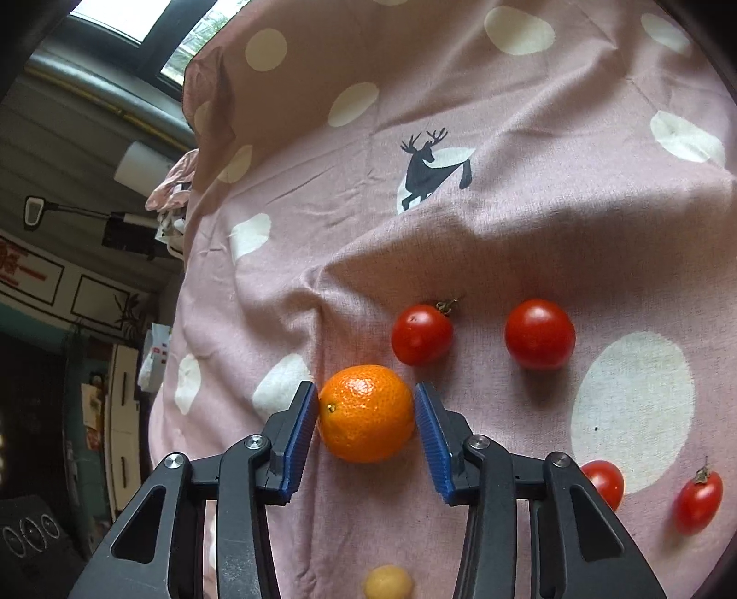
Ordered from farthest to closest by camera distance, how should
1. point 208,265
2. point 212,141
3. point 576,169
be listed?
1. point 212,141
2. point 208,265
3. point 576,169

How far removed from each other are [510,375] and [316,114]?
33.0cm

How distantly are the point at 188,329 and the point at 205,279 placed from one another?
6.2cm

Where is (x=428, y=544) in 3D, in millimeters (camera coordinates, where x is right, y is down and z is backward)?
(30, 113, -104)

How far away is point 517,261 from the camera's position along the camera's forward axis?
104 millimetres

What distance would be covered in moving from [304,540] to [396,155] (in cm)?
25.2

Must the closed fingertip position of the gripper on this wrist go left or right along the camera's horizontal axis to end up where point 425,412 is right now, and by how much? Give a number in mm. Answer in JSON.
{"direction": "right", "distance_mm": 20}

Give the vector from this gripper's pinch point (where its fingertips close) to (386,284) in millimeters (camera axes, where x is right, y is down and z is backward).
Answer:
(8, -52, -9)

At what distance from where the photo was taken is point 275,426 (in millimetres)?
89

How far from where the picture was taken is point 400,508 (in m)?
0.119

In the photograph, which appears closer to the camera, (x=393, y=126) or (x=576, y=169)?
(x=576, y=169)

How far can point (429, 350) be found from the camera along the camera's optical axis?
0.121 metres

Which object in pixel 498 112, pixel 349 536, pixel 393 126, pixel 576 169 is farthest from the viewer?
pixel 393 126

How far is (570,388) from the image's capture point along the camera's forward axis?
0.313 feet

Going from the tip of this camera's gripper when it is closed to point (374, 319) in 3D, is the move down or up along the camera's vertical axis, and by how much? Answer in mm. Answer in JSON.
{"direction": "up", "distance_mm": 35}

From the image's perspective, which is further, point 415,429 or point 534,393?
point 415,429

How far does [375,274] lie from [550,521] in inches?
4.90

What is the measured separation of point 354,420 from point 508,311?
0.081 m

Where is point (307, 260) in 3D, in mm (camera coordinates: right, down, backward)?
(-45, -41, -203)

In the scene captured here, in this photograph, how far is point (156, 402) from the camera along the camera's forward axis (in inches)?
13.39

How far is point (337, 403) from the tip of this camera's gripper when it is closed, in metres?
0.022

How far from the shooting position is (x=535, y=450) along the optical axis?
95 millimetres

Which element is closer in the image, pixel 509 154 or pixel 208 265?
pixel 509 154

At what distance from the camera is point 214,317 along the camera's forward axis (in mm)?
259

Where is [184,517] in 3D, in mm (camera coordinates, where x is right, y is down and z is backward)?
(-47, 52, -48)

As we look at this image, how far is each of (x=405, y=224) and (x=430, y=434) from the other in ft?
0.293

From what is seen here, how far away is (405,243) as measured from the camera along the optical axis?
124 mm
